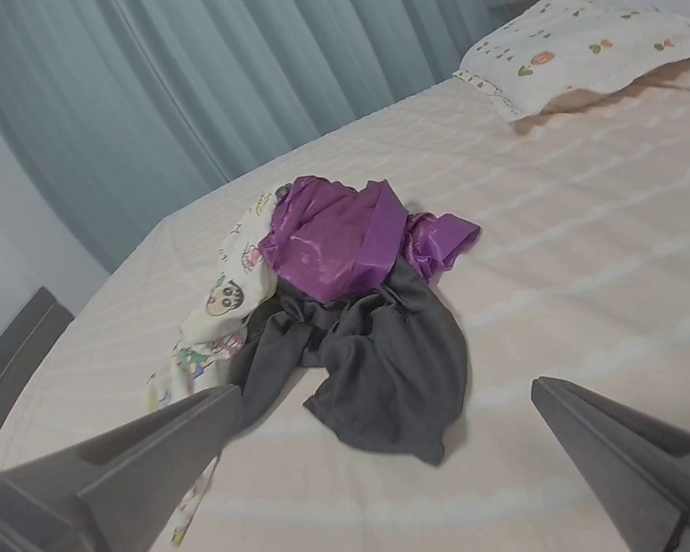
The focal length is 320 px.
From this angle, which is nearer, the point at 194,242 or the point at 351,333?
the point at 351,333

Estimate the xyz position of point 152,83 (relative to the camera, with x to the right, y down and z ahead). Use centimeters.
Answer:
(-103.8, -96.0, 134.6)

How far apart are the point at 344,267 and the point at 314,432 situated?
0.160 meters

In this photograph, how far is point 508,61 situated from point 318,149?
2.159 feet

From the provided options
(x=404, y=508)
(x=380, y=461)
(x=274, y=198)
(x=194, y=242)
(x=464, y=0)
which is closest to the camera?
(x=404, y=508)

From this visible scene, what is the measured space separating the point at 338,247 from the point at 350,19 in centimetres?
129.8

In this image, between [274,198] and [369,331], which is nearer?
[369,331]

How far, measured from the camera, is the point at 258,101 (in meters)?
1.384

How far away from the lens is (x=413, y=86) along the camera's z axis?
1269 millimetres

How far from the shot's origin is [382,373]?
0.268 meters

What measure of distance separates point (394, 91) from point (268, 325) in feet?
4.369

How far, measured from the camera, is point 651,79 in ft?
1.128

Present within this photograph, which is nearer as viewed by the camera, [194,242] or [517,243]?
[517,243]

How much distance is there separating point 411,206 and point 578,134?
283 mm

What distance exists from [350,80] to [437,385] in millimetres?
1426

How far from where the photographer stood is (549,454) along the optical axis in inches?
6.69

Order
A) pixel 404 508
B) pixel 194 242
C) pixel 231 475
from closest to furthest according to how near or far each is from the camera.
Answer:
pixel 404 508 → pixel 231 475 → pixel 194 242

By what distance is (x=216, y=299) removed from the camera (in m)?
0.364

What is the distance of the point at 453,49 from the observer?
115.9cm

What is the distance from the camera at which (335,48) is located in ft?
3.888

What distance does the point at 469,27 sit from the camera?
1087mm

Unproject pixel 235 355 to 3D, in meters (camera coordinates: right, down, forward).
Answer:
(-0.127, 0.094, 0.363)

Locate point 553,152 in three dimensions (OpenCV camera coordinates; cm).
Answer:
(29.7, -17.0, 37.2)
